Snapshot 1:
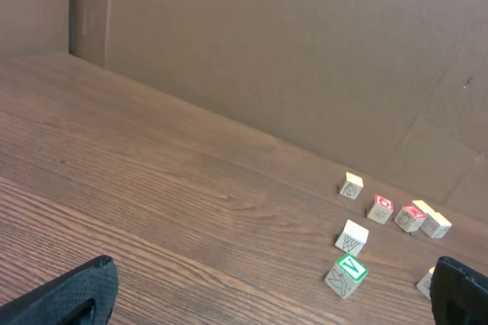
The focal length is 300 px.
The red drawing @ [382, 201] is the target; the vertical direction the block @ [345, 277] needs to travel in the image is up.
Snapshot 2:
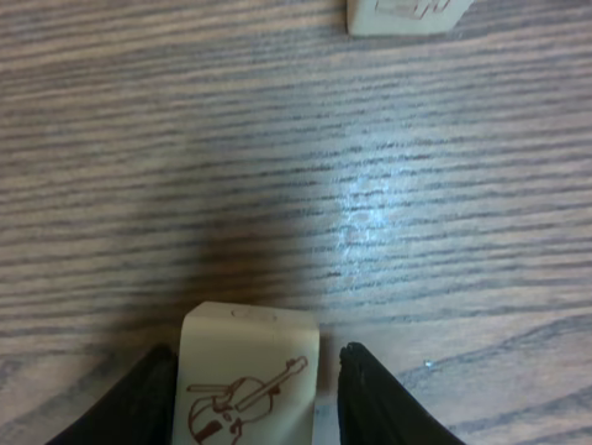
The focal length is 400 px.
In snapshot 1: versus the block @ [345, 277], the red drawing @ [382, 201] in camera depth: farther
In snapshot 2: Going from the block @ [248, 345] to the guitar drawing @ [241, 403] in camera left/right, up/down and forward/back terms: 0.2 centimetres to the left, 1.2 centimetres down and 0.1 centimetres back.
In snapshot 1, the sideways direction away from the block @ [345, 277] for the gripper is left.
